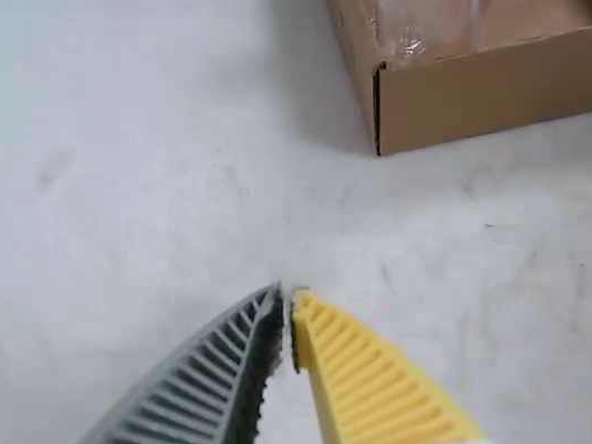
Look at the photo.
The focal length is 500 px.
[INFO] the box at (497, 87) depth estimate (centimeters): 20.1
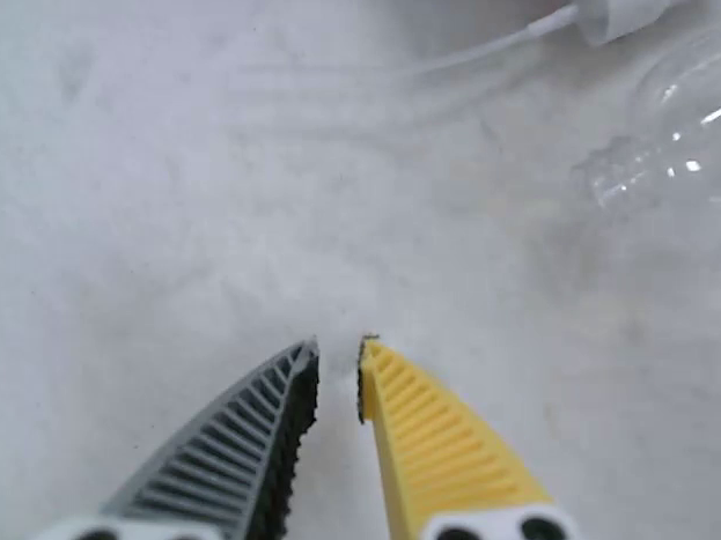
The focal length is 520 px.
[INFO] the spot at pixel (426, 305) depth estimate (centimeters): 15.6
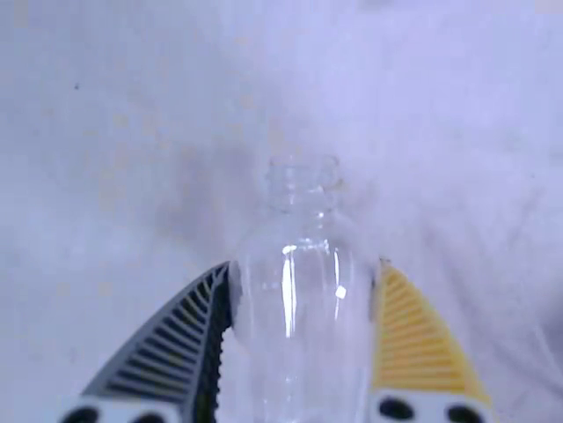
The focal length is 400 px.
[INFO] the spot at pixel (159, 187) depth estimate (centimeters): 13.2
